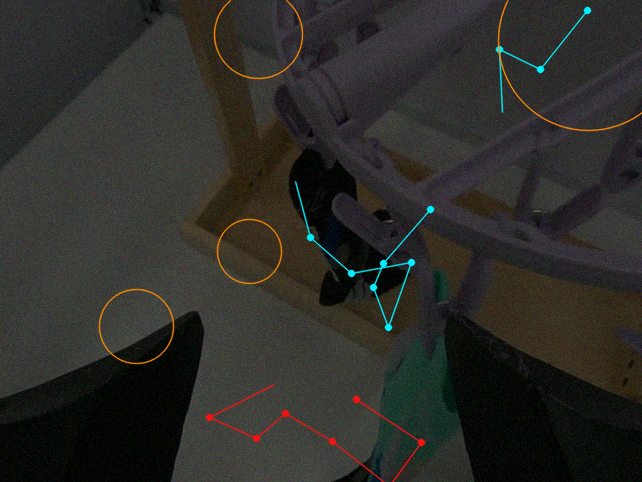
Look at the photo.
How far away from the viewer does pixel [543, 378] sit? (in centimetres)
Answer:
around 9.0 cm
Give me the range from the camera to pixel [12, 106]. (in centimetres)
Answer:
around 72.2 cm
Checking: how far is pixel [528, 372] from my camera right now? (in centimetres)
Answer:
around 9.3 cm
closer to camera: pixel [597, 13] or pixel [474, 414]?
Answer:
pixel [474, 414]
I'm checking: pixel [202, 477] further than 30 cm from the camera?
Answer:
yes
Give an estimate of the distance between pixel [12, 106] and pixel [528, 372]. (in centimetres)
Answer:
around 84.7 cm
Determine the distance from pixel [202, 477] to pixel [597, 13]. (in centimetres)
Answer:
around 64.0 cm
